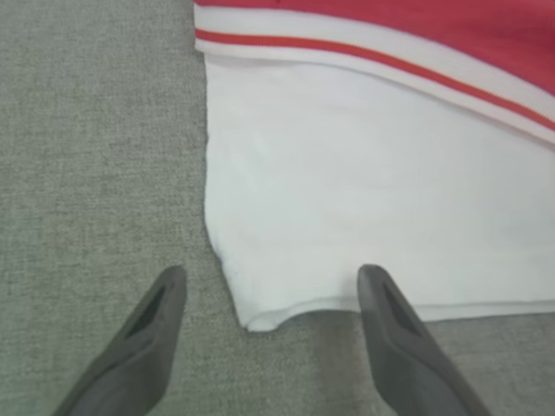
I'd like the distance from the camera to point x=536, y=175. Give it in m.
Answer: 0.15 m
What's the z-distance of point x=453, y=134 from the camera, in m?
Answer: 0.16 m
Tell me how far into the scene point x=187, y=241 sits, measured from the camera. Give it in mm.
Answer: 125 mm
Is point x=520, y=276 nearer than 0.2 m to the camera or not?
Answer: yes
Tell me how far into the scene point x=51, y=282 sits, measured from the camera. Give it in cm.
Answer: 11 cm
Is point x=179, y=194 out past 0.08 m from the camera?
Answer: yes
